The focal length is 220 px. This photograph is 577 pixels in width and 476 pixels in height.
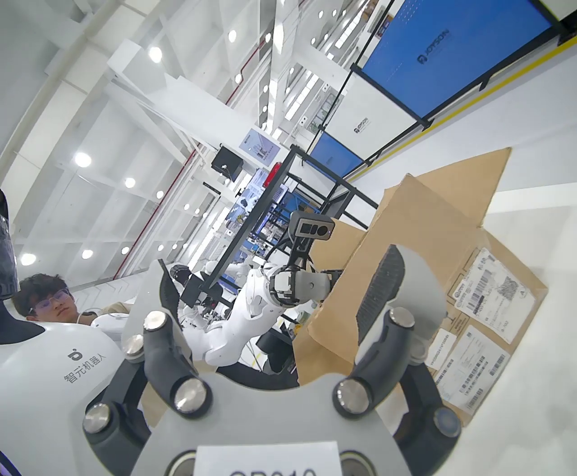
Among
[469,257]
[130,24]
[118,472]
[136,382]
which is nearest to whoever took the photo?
[118,472]

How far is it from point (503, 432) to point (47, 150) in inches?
175.95

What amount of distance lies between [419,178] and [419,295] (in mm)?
432

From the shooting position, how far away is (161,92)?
347.2 centimetres

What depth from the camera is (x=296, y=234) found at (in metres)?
0.344

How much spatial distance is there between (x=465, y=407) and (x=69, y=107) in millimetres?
4487

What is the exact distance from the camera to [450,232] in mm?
269

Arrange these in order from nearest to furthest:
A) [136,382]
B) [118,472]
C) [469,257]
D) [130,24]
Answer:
[118,472]
[136,382]
[469,257]
[130,24]

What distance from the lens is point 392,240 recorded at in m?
0.274

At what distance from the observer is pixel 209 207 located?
19.317 ft

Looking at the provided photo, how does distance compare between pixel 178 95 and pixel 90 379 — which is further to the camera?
pixel 178 95

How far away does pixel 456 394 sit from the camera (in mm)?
276

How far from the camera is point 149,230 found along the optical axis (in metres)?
5.198

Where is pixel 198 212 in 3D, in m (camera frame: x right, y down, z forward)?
(-2.303, -0.652, 5.871)

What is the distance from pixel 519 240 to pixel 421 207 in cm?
25.4

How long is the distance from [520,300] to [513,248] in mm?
134

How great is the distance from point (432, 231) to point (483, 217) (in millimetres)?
66

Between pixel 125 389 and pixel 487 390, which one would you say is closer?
pixel 125 389

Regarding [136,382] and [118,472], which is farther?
[136,382]

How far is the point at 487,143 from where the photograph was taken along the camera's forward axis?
1.431 m

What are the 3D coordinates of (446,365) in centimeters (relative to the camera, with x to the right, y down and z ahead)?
(21.0, 16.5, 27.2)

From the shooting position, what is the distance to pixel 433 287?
0.079m

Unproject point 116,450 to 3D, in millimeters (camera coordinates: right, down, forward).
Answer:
(-46, 58, 55)
